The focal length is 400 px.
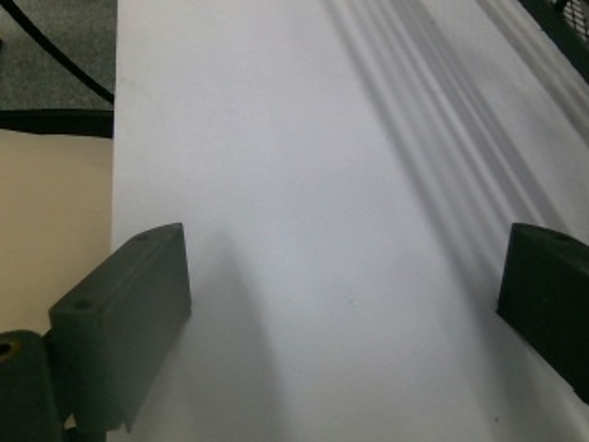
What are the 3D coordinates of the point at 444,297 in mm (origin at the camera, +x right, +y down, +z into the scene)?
(39, 20, 101)

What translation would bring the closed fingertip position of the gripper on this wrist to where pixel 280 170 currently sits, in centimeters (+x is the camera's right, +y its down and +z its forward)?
(-1.7, -2.4, 1.0)

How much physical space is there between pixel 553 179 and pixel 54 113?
379mm

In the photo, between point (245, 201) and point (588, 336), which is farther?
point (245, 201)

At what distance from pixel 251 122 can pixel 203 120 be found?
0.63 inches

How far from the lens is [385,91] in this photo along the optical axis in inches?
5.37

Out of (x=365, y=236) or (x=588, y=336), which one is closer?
(x=588, y=336)

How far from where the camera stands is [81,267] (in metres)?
0.197

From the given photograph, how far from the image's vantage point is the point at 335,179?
12.0 cm

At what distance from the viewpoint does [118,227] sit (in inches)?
4.21

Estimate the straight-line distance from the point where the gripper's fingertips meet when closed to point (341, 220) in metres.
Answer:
0.009

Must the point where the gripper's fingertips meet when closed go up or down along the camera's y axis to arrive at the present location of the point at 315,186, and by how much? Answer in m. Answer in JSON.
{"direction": "up", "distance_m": 0.019}

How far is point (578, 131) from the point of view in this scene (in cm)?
12.5

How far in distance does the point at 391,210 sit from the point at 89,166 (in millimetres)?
182

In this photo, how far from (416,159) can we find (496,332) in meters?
0.055

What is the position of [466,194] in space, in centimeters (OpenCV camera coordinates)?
(5.1, -0.8, 11.5)

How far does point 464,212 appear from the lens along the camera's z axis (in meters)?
0.113

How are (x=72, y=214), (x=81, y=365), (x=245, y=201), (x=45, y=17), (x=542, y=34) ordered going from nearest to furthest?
(x=81, y=365) < (x=245, y=201) < (x=542, y=34) < (x=72, y=214) < (x=45, y=17)

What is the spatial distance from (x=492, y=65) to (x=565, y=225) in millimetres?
66

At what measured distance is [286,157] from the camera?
0.124 meters

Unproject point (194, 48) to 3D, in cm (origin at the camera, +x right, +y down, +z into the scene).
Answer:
(-3.7, -6.4, 15.0)

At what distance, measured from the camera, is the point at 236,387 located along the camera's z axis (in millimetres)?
93

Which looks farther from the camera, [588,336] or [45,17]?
[45,17]

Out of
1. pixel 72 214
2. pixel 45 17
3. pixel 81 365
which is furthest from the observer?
pixel 45 17

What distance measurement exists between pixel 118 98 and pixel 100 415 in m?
0.109

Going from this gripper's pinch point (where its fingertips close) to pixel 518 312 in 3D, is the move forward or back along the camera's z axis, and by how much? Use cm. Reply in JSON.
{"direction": "back", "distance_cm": 2.8}

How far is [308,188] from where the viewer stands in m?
0.118
